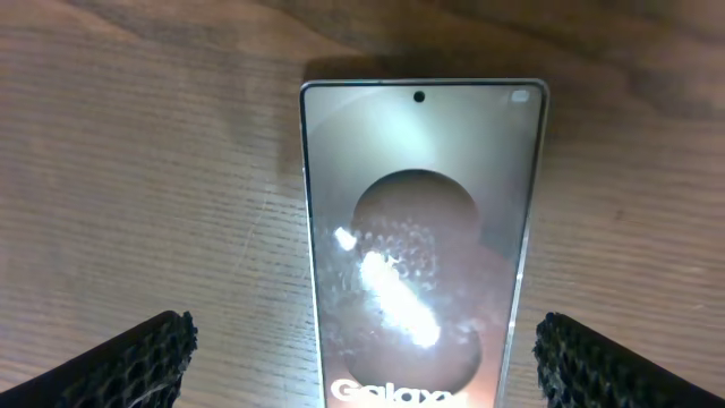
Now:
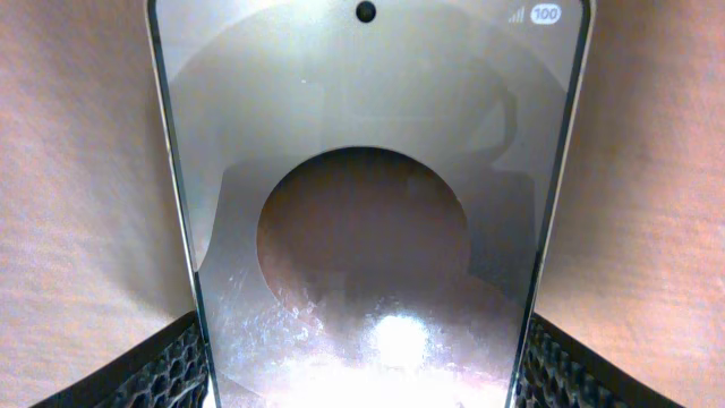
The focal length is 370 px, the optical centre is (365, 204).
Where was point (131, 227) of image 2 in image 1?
[288, 245]
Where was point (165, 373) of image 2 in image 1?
on the gripper
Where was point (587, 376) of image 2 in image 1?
on the gripper
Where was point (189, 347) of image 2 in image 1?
on the gripper
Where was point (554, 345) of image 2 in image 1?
on the gripper
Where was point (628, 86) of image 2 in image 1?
[597, 163]
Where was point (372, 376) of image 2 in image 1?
[428, 344]
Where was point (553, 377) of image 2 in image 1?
on the gripper
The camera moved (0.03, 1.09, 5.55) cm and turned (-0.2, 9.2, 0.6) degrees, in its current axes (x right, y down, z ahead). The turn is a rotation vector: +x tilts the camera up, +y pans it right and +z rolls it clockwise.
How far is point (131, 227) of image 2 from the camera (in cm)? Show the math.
Same point in image 1: (288, 245)
Lens distortion: small
With the camera's turn undone = (288, 245) rotated by (0.2, -9.2, -0.6) degrees = (224, 247)
Shift in x = 224 - 131 = 93 px
Pixels from centre = 224 - 365 = -141 px
Depth = (focal length * move right - pixels from centre * move ahead) / shift = (370 * 0.03 - (-141) * 5.55) / 93 = (11.1 - (-782.55)) / 93 = 793.65 / 93 = 8.5 cm
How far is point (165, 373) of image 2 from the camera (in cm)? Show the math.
Same point in image 1: it moves with the camera, so can't triangulate
Depth ≈ 7.7 cm
